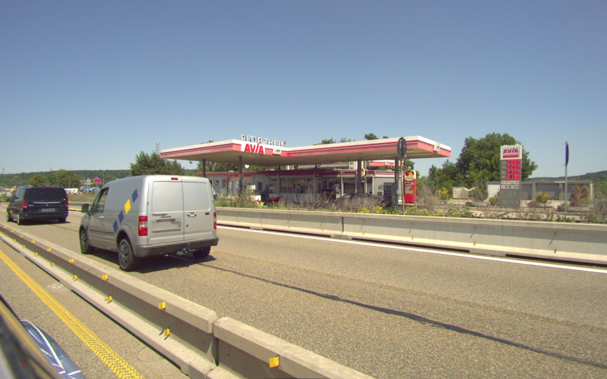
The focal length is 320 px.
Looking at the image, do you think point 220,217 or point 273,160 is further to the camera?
point 273,160

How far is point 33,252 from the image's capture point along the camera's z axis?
709 cm

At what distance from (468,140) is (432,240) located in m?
55.7

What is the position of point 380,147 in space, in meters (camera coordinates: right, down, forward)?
(5.90, -2.90, 22.83)

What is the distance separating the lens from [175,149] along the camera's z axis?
30.3m

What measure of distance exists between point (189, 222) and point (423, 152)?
22.2 metres

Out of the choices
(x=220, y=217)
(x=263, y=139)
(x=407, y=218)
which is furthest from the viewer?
(x=263, y=139)

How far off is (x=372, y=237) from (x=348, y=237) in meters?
0.83

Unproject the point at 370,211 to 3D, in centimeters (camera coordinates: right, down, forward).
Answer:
(219, 69, 969)

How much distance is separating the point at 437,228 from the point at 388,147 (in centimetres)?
1516

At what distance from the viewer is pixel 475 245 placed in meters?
7.49

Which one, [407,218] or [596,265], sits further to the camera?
[407,218]

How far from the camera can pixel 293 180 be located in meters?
45.7

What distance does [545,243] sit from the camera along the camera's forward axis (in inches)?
262

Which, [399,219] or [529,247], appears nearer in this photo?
[529,247]

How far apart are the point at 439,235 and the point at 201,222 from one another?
19.3 feet

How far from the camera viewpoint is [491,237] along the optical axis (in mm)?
7275

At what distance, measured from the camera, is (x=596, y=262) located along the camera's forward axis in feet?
20.0

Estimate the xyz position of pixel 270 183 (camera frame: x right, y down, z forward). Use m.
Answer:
(-3.82, -0.68, 42.01)

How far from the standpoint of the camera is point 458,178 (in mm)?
53626

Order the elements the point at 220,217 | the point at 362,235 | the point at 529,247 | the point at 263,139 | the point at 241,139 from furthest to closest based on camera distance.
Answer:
the point at 263,139, the point at 241,139, the point at 362,235, the point at 529,247, the point at 220,217

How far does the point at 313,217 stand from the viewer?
1068 cm

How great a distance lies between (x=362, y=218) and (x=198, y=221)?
17.6 feet
